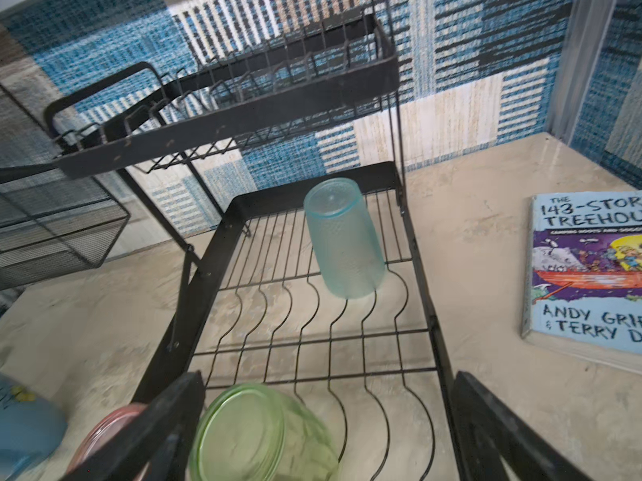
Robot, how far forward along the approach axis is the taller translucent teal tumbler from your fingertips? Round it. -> around 0.18 metres
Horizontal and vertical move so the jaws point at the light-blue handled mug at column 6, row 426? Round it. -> left by 0.33 metres, down by 0.20 metres
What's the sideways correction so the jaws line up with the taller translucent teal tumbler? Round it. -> right by 0.01 metres
